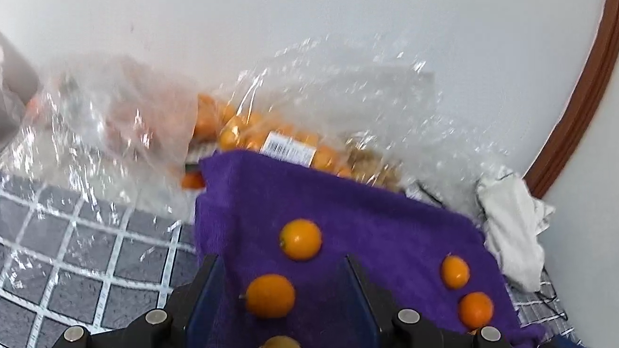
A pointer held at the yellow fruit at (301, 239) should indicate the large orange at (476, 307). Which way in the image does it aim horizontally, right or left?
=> right
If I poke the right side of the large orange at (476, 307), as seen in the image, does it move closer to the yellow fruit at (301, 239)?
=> yes
